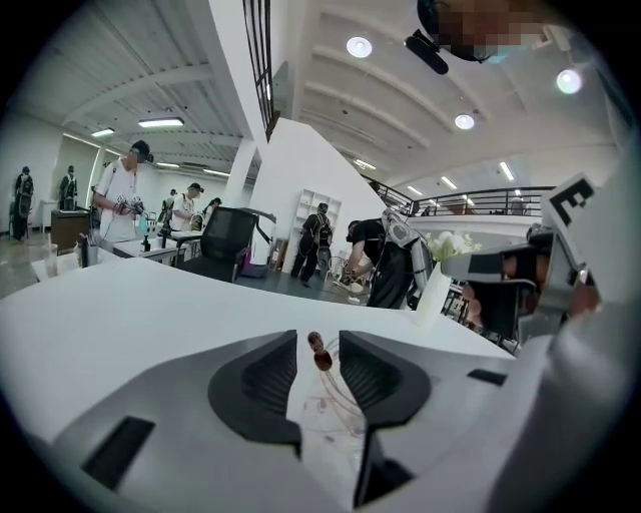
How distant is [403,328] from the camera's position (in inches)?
15.37

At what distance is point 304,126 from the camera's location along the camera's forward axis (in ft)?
10.686

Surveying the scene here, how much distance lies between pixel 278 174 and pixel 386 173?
26.015 feet

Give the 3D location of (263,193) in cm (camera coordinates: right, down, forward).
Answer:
(-132.2, -148.1, 336.5)

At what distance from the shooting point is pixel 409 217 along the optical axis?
6150 mm

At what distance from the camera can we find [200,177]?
4.833 meters

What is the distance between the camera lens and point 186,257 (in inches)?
83.67

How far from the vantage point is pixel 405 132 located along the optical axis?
4.897m

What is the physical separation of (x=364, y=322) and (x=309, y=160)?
13.058 ft

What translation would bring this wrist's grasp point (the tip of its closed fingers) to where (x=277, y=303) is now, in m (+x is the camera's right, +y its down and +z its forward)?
(-0.115, 0.070, 0.268)

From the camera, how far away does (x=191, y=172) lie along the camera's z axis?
4.615 metres

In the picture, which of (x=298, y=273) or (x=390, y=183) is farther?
(x=390, y=183)

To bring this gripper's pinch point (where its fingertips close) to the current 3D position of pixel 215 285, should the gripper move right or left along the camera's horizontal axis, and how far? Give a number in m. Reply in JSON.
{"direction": "left", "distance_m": 0.288}

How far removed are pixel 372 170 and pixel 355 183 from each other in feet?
19.818

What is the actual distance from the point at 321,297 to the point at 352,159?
826.2cm

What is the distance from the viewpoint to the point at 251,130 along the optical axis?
2.083 m

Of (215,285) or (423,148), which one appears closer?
(215,285)

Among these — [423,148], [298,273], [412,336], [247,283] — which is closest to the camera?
[412,336]

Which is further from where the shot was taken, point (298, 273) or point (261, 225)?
point (298, 273)

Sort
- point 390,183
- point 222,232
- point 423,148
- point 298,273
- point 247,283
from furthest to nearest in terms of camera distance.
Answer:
point 390,183 → point 423,148 → point 298,273 → point 247,283 → point 222,232

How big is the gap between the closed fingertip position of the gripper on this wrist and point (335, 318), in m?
0.290

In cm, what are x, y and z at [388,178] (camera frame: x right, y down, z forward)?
(431.0, -483.4, 846.4)

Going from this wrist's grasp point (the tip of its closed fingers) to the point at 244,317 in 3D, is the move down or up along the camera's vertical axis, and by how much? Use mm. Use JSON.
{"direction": "down", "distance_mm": 75}

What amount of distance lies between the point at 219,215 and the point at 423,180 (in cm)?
940.6

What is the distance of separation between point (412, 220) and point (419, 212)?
101.5 cm

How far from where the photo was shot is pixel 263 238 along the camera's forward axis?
7.821 ft

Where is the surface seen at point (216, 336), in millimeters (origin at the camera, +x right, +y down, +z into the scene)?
(-176, 138, 214)
